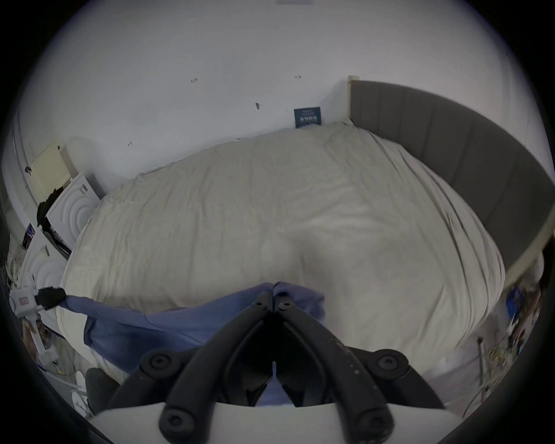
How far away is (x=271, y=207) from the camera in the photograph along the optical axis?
415 mm

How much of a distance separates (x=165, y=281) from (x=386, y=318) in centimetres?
45.5

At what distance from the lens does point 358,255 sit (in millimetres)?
295

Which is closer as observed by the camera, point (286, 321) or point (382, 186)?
point (286, 321)

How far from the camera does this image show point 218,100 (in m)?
0.777

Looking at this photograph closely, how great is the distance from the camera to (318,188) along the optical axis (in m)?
0.439

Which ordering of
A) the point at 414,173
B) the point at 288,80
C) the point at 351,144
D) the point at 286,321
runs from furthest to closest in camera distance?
the point at 288,80 > the point at 351,144 > the point at 414,173 > the point at 286,321

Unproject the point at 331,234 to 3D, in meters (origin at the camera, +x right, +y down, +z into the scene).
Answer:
(0.115, 0.026, 0.336)

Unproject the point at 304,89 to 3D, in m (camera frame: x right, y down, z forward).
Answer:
(0.168, -0.835, 0.799)

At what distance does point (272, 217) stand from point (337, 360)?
1.168 ft

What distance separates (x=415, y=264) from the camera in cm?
25.1

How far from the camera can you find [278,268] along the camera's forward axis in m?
0.305

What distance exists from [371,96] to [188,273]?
1.024m

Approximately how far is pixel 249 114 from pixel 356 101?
655 millimetres

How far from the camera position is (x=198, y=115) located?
2.667 feet

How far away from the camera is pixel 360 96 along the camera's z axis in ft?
2.163

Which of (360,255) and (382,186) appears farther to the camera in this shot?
(382,186)

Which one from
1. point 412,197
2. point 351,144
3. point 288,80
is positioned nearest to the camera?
point 412,197

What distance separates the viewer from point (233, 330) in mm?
64

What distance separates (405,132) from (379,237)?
49.8 cm

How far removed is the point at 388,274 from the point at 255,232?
29.5 centimetres

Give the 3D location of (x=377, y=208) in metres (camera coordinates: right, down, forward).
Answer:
(0.246, -0.034, 0.359)

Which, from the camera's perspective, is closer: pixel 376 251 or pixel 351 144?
pixel 376 251
